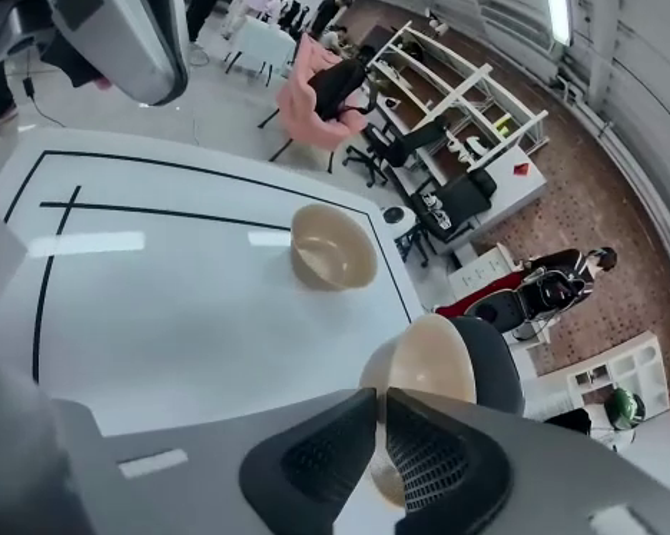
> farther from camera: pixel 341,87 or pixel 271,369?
pixel 341,87
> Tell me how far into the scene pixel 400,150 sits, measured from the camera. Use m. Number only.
2.14
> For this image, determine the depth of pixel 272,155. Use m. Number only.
1.78
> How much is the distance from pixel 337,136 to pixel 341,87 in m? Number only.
0.39
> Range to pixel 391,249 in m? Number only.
0.42
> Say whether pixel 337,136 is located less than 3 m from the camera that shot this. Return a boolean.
True
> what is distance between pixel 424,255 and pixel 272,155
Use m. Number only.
1.78
